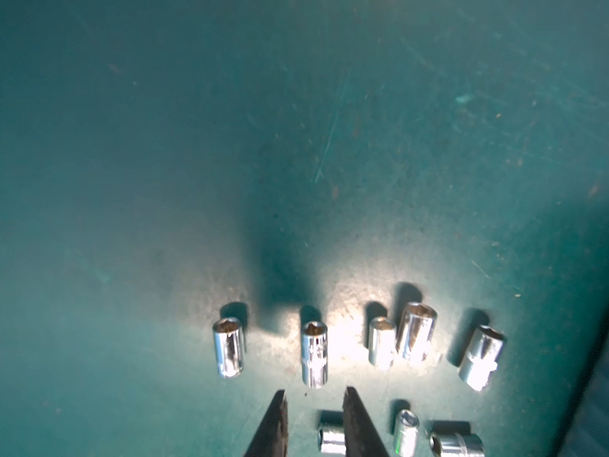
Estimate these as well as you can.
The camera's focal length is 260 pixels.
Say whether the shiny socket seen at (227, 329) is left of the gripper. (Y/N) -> Y
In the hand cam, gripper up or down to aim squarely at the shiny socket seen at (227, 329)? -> up
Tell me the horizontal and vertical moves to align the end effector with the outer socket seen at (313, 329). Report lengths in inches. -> left: 0.1 and up: 0.2
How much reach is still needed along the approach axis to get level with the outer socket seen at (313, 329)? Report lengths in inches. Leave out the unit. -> 0.7
